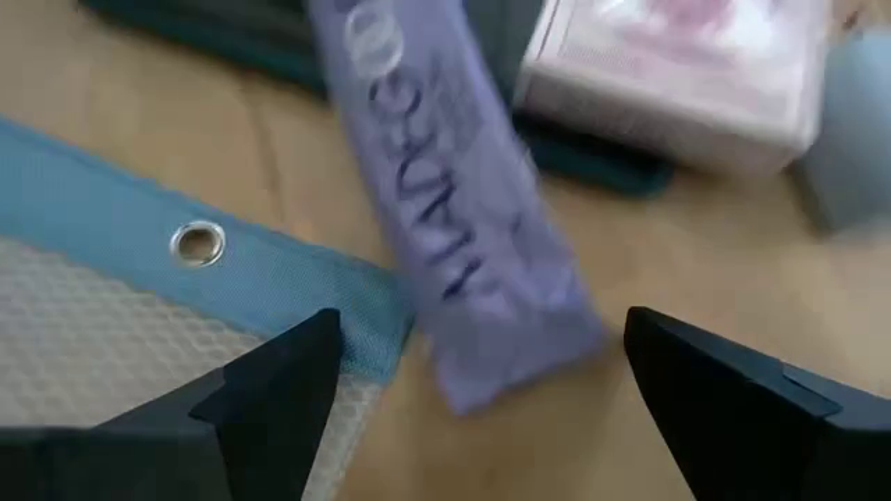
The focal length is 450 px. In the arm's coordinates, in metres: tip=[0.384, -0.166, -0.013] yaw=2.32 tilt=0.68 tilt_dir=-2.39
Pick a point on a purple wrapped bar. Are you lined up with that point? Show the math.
Purple wrapped bar: at (460, 238)
Spot straight below the gripper: (489, 328)
Offset right in the image ~ -0.008 m
Offset up in the image ~ 0.015 m
Image right, in the arm's axes = (cos(yaw), sin(yaw)) = (cos(2.32), sin(2.32)) = (-0.681, 0.732)
Image up, in the arm's axes = (-sin(yaw), cos(yaw)) = (-0.732, -0.681)
Move = offset right * image right + offset up * image up = -0.008 * (-0.681, 0.732) + 0.015 * (-0.732, -0.681) = (-0.006, -0.016) m
Target = tip + move = (0.384, -0.166) + (-0.006, -0.016) = (0.378, -0.182) m
Distance to move = sqrt((-0.006)**2 + (-0.016)**2) = 0.017 m
Lined up (within 0.02 m)? 0.017 < 0.02, so yes
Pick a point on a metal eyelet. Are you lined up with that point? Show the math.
Metal eyelet: at (195, 244)
Spot straight below the gripper: (489, 328)
Offset right in the image ~ -0.073 m
Offset up in the image ~ 0.020 m
Image right, in the arm's axes = (cos(yaw), sin(yaw)) = (cos(2.32), sin(2.32)) = (-0.681, 0.732)
Image up, in the arm's axes = (-sin(yaw), cos(yaw)) = (-0.732, -0.681)
Move = offset right * image right + offset up * image up = -0.073 * (-0.681, 0.732) + 0.020 * (-0.732, -0.681) = (0.035, -0.067) m
Target = tip + move = (0.384, -0.166) + (0.035, -0.067) = (0.419, -0.233) m
Distance to move = sqrt(0.035**2 + (-0.067)**2) = 0.076 m
Lined up (within 0.02 m)? 0.076 >= 0.02, so no
